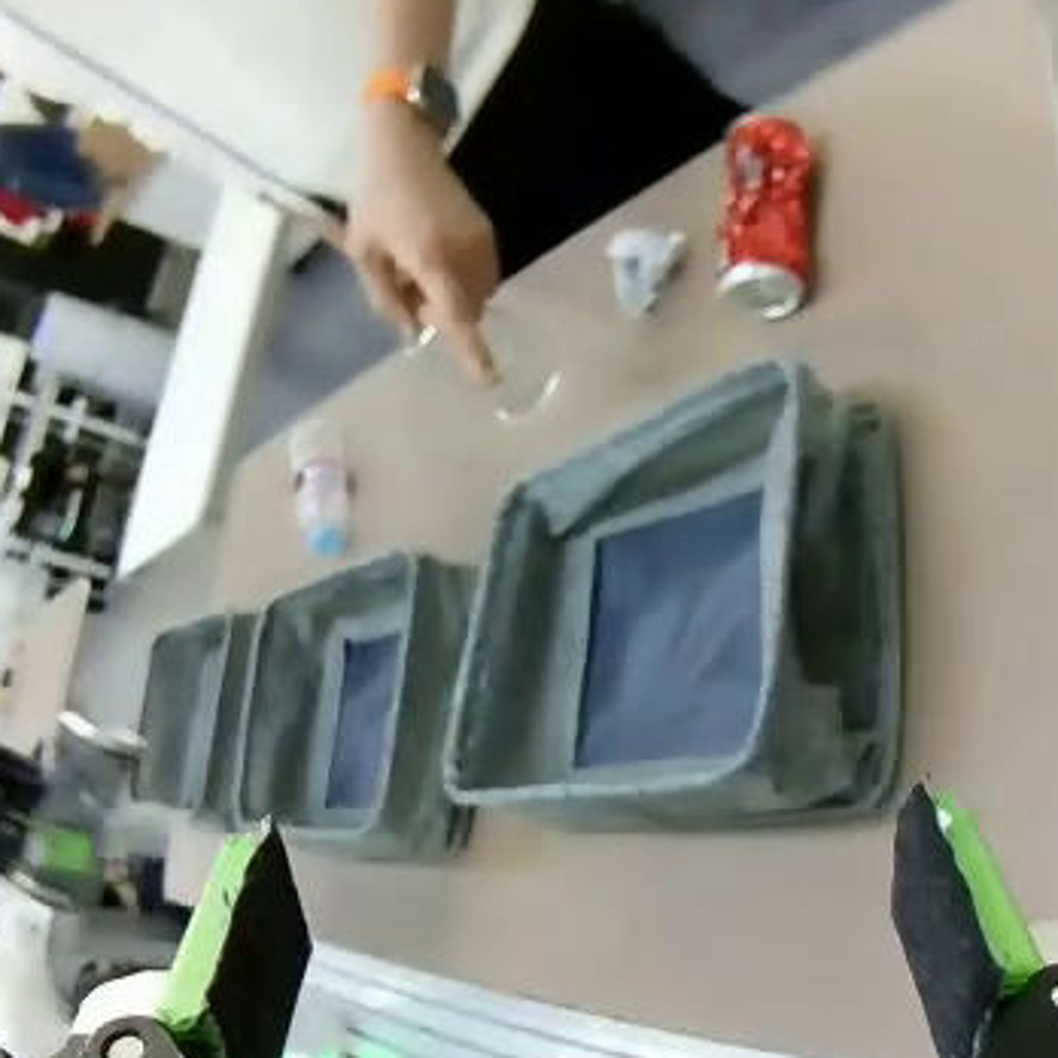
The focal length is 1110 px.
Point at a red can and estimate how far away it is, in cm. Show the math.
Location: (770, 153)
Opposite edges: (723, 216), (811, 218)
Apparent size = √((811 − 723)² + (218 − 216)²) = 88 px
True size ≈ 5.5 cm
Distance from the camera = focal length × true size ÷ apparent size = 1110 × 5.5 ÷ 88 = 69.4 cm
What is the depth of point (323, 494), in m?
1.11
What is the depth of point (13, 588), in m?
5.44
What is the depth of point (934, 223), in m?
0.59
